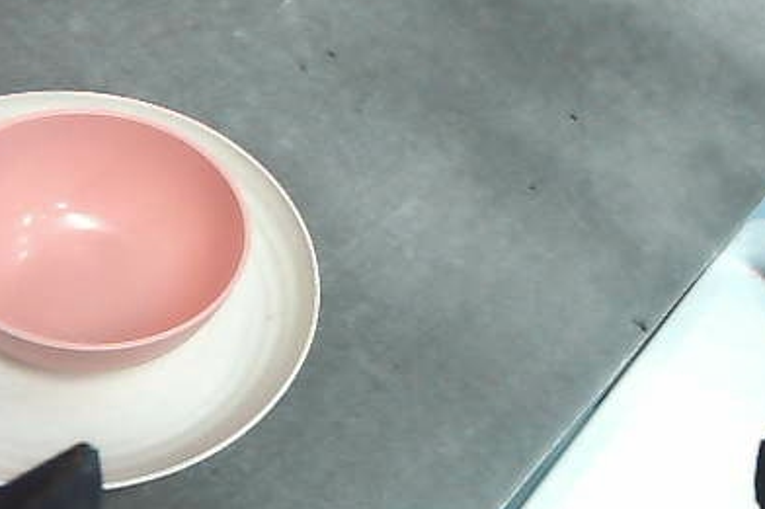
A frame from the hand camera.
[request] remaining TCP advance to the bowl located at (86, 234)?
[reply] 28.3 centimeters.
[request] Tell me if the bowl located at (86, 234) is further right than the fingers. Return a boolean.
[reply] False
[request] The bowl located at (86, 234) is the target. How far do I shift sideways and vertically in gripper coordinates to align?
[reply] Left: 16.1 centimeters / down: 6.6 centimeters.
